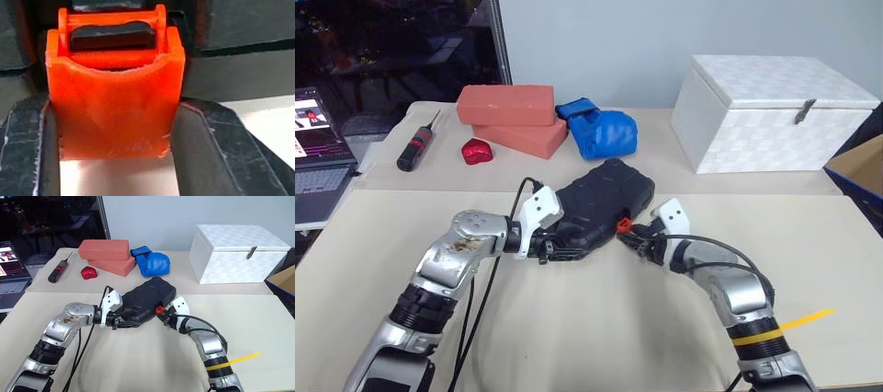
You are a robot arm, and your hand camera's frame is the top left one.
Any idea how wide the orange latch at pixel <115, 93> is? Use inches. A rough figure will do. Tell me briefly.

Width-wise, the orange latch at pixel <115, 93> comes in at 1 inch.

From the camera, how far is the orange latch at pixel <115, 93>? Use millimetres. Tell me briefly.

The orange latch at pixel <115, 93> is at a depth of 96 millimetres.

